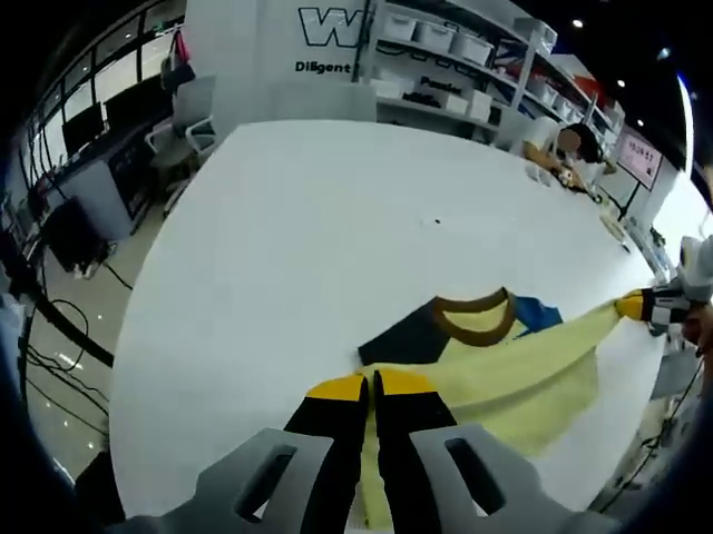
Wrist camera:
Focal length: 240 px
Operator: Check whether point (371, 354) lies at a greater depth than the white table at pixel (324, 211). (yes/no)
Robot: no
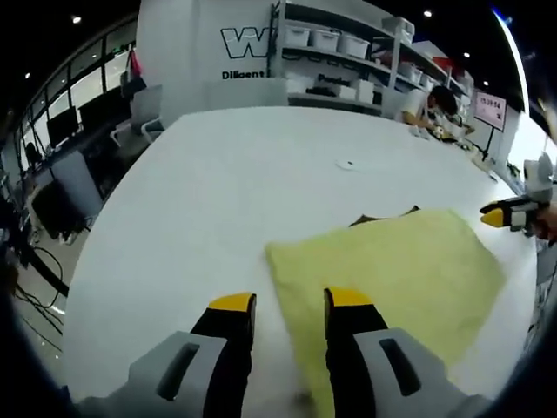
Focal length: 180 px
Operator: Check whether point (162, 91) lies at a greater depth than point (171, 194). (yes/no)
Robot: yes
